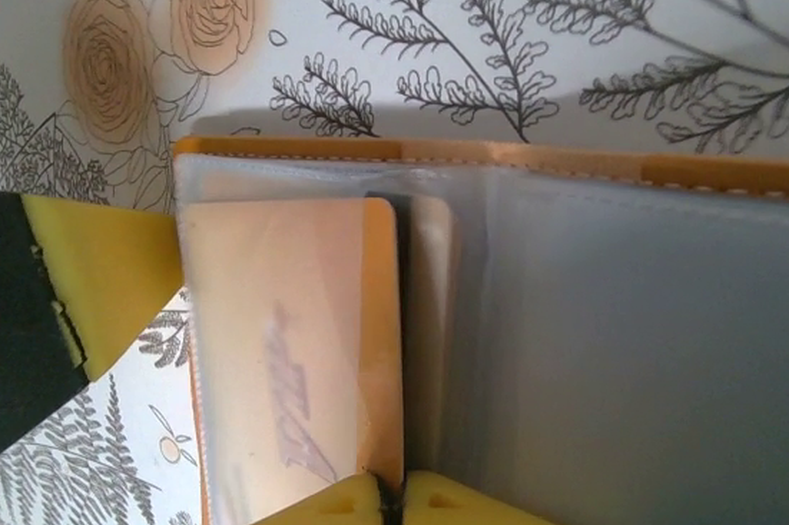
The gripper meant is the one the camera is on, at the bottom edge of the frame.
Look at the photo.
Where's the beige credit card at (291, 281) relative to you, gripper frame, all three ways?
A: 17 mm to the left, 31 mm up, 21 mm forward B: 17 mm to the left, 31 mm down, 21 mm forward
Answer: A
